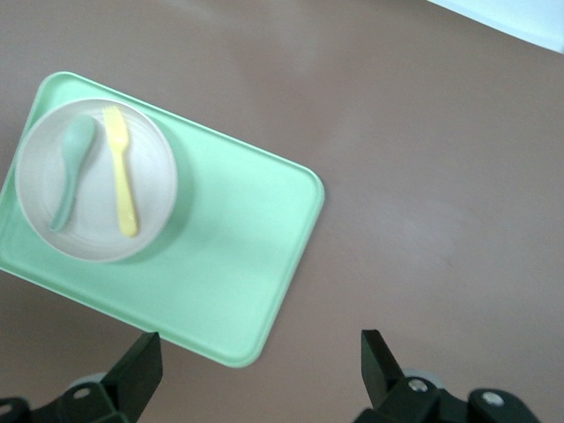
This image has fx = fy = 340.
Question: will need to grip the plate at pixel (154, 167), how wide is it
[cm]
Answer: Approximately 18.5 cm

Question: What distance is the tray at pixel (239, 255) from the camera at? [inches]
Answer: Approximately 16.7 in

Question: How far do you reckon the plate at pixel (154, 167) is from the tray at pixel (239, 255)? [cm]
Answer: Approximately 14.9 cm

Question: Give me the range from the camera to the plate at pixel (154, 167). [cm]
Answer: Approximately 41.5 cm

